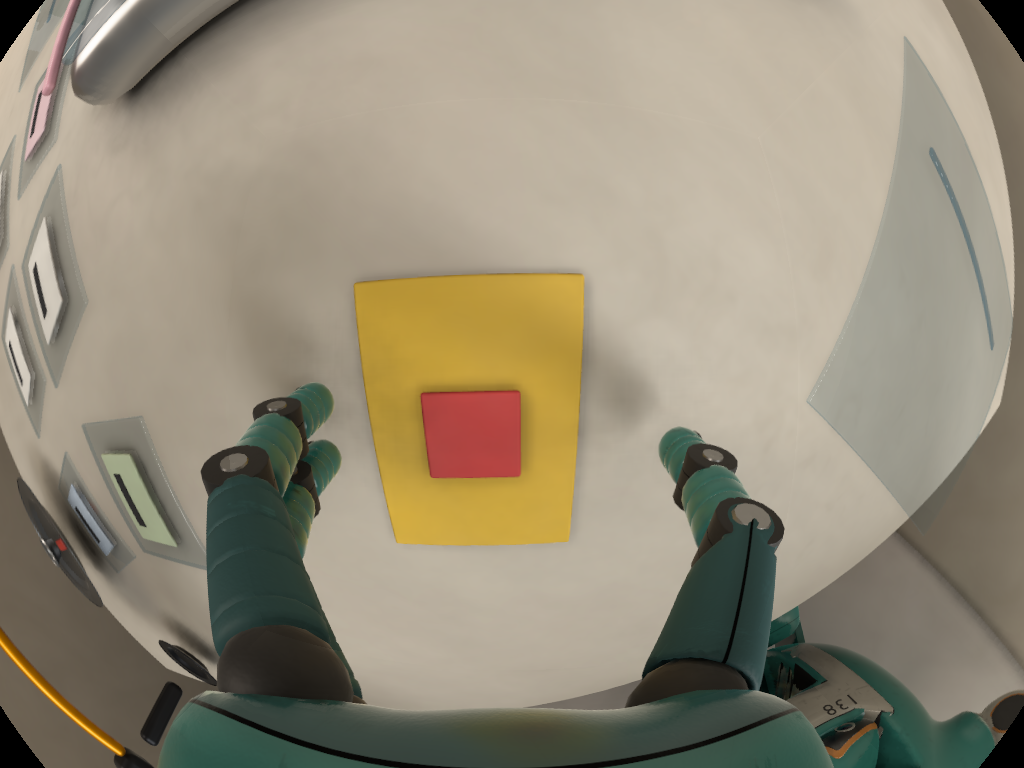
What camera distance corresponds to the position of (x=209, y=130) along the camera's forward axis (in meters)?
0.10

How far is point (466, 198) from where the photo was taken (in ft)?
0.41

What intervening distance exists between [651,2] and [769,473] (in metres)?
0.26

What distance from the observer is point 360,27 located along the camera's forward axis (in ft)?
0.31

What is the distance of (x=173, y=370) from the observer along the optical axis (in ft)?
0.46

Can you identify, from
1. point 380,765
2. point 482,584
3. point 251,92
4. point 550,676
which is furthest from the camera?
point 550,676

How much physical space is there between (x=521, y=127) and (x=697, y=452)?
0.435 ft

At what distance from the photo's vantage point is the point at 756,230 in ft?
0.42

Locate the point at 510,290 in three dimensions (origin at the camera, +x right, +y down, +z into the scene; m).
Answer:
(-0.001, -0.035, 0.133)

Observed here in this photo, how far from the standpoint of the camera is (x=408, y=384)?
0.470 ft

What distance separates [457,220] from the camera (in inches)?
4.97

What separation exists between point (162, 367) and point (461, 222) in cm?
18.5

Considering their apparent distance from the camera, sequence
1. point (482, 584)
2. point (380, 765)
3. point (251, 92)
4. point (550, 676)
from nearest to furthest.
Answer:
point (380, 765) → point (251, 92) → point (482, 584) → point (550, 676)

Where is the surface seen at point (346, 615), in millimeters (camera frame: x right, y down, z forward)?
(-114, 159, 198)

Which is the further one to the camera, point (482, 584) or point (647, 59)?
point (482, 584)

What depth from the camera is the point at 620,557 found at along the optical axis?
18.3 cm

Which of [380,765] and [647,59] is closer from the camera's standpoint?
[380,765]

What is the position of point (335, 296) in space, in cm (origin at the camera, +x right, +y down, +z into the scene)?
(-7.2, -3.5, 13.3)

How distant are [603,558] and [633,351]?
0.383 ft

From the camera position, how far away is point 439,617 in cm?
19.7

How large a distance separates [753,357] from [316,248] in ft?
0.66

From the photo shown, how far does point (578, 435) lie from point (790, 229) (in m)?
0.14

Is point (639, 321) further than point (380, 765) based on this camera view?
Yes
